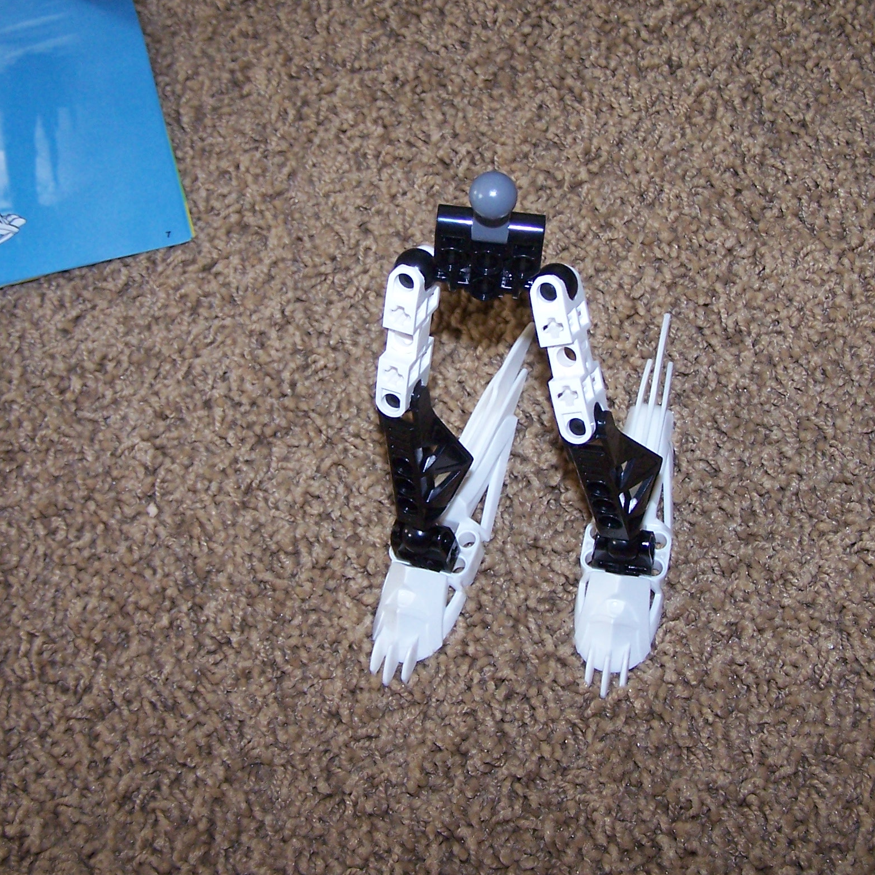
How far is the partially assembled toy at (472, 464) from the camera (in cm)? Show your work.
Opposite edges: (443, 204), (433, 652)
Real span: about 11.0 cm
Span in pixels = sqrt((443 - 433)^2 + (652 - 204)^2) = 448 px
Focal length: about 1600 px
Distance from the camera = focal length * real span / span in pixels = 1600 * 11.0 / 448 = 39.3 cm
